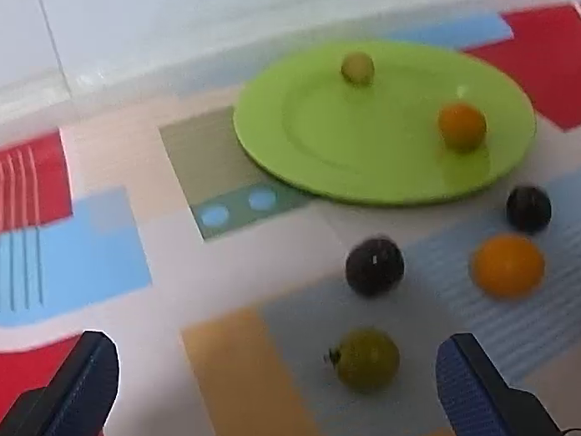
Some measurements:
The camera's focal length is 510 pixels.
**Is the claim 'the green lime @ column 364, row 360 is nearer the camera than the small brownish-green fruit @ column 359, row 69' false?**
no

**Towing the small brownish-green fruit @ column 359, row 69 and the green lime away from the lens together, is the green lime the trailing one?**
yes

